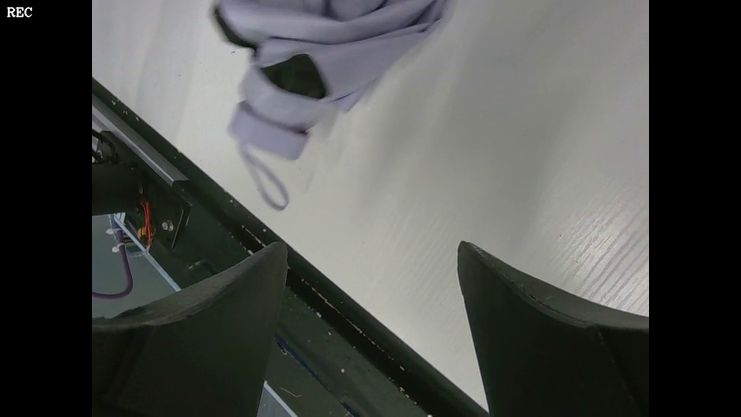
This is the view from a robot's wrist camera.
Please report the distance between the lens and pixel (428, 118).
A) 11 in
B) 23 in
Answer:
A)
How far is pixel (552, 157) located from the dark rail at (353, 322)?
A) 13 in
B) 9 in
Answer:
B)
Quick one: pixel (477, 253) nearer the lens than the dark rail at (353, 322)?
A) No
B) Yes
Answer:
B)
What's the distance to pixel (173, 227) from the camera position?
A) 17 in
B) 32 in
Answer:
A)
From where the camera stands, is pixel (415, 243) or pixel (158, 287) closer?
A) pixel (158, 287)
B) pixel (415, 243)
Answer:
B)
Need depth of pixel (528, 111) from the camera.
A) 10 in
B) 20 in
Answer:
A)
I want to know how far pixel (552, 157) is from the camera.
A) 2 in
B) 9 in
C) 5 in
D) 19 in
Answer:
B)
